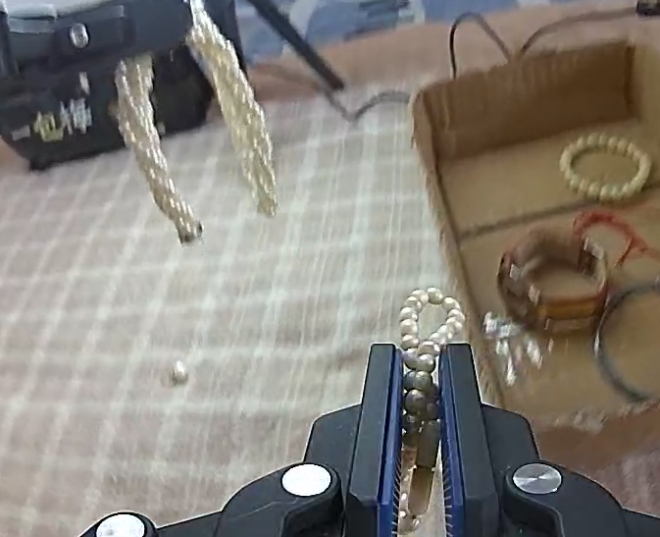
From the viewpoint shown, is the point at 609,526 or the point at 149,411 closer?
the point at 609,526

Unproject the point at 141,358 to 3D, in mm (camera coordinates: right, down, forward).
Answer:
(-123, 59, 376)

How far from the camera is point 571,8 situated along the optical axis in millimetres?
522

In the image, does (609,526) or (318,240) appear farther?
(318,240)

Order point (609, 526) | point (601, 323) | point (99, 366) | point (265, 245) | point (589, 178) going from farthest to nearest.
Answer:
point (265, 245)
point (99, 366)
point (589, 178)
point (601, 323)
point (609, 526)

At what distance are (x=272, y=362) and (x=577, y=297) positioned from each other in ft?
0.563

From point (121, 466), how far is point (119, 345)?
0.094m

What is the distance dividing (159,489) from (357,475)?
261 millimetres

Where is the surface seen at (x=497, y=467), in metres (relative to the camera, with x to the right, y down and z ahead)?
(0.024, 0.030, 0.084)

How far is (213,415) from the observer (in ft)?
1.084

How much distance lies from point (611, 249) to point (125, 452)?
11.94 inches

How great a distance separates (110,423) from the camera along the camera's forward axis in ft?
1.141

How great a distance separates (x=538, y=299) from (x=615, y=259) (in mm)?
64

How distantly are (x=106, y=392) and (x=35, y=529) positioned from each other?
10.2cm

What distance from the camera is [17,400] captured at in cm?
38.3

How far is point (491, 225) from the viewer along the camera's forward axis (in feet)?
1.170

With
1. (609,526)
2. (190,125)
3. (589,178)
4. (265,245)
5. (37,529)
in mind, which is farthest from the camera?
(190,125)

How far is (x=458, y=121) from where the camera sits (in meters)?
0.397

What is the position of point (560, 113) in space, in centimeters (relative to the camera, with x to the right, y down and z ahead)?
(16.0, -10.7, 39.0)

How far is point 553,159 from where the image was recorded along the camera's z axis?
14.96 inches

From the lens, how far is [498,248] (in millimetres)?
343

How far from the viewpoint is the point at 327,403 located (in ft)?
1.029

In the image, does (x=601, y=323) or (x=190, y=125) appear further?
(x=190, y=125)
